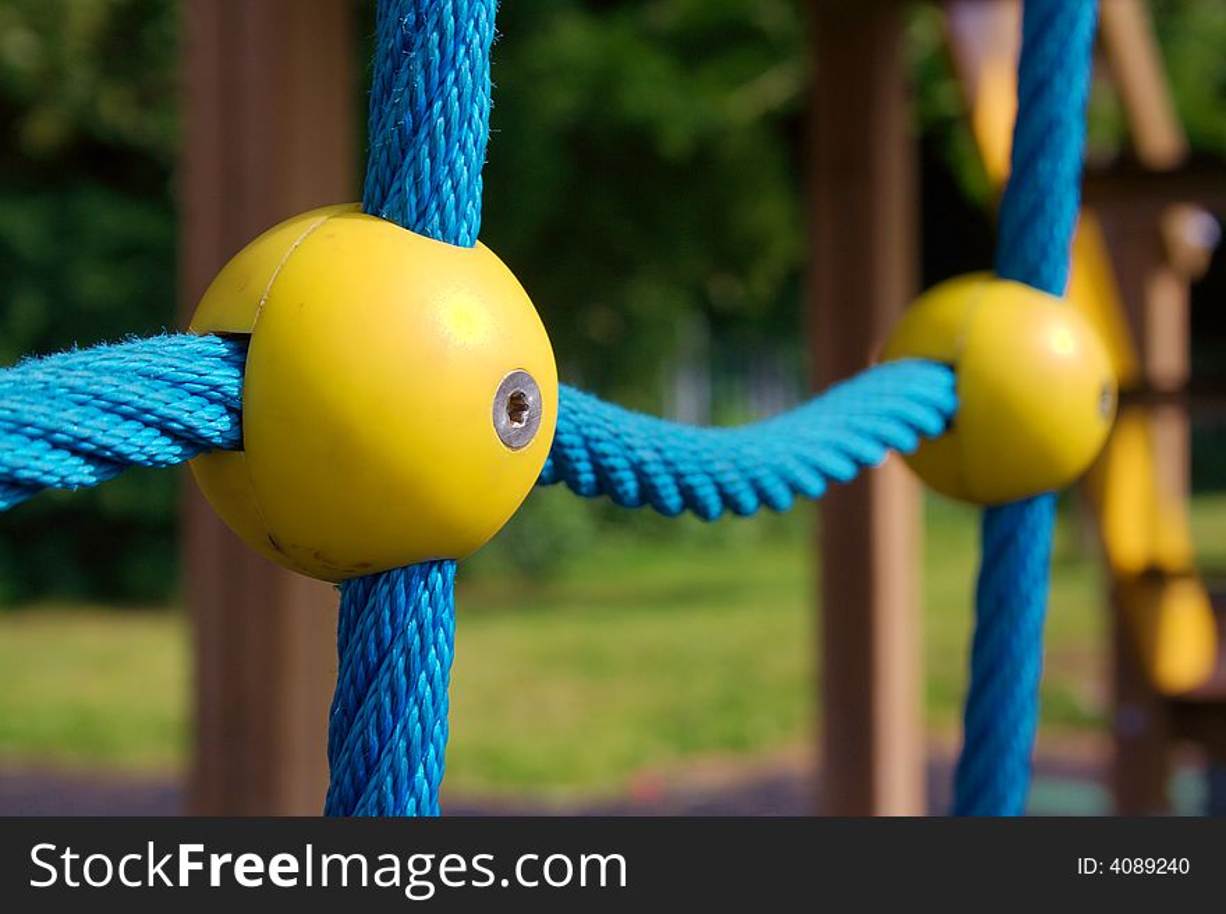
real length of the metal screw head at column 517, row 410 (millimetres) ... 11
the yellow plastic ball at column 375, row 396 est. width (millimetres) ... 51
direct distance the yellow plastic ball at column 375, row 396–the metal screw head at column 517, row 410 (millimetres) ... 23
